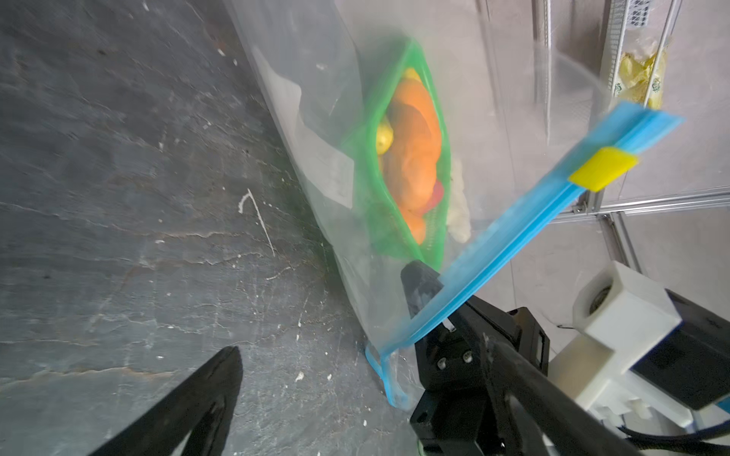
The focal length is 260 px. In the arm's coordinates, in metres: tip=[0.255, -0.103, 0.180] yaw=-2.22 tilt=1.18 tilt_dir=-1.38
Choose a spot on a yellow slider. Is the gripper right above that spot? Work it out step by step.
Yellow slider: pixel (603, 167)
Going straight down, the gripper lands at: (160, 333)
Error right in the image ≈ 0.011 m
Error up in the image ≈ 0.057 m
Image right, in the arm's axes = (cos(yaw), sin(yaw)) = (cos(-2.22), sin(-2.22)) = (-0.605, -0.797)
Image up, in the arm's axes = (-sin(yaw), cos(yaw)) = (0.797, -0.605)
Move = error right * image right + error up * image up = 0.011 * (-0.605, -0.797) + 0.057 * (0.797, -0.605) = (0.039, -0.043) m
New position = tip + move = (0.255, -0.103) + (0.039, -0.043) = (0.294, -0.146) m
Length of the move = sqrt(0.039^2 + (-0.043)^2) = 0.058 m
Lined up (within 0.02 m)? 0.058 >= 0.02, so no
